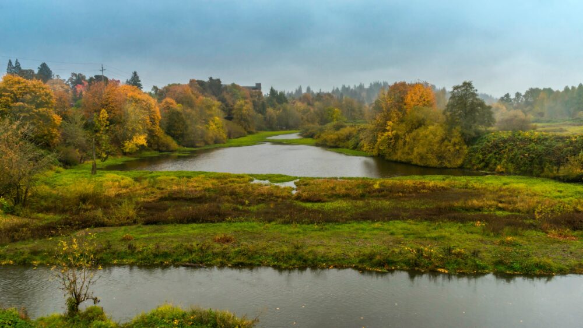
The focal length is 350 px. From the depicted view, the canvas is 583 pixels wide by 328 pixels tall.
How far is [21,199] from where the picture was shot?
27766 millimetres

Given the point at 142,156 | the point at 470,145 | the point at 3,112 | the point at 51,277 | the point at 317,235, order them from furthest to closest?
the point at 142,156 > the point at 470,145 > the point at 3,112 > the point at 317,235 > the point at 51,277

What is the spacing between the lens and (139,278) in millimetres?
17422

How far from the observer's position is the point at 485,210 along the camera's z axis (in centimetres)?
2778

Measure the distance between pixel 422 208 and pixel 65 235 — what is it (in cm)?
2596

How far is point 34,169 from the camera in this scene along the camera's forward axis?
27281 millimetres

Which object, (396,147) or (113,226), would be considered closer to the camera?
(113,226)

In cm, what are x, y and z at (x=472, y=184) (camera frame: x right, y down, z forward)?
(1953, 226, 3728)

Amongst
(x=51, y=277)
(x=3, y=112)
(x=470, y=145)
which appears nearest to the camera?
(x=51, y=277)

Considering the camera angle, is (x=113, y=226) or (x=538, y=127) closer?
(x=113, y=226)

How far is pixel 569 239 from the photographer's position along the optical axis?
21.0 metres

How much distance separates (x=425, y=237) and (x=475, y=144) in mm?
43483

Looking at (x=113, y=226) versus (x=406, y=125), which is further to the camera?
(x=406, y=125)

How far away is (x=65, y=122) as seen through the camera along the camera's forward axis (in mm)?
54812

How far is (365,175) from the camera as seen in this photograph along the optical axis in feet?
159

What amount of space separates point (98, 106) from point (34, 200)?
46636mm

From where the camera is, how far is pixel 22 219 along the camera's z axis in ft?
79.6

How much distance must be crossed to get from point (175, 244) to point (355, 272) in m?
10.6

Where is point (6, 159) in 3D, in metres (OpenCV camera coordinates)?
(-21.11, -0.30, 25.56)

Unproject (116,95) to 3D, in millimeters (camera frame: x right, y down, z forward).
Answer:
(-36217, -14148, 71688)

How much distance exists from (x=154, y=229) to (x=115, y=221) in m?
3.58

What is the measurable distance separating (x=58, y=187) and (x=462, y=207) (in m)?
36.5

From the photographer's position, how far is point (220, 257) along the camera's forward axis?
19203 mm
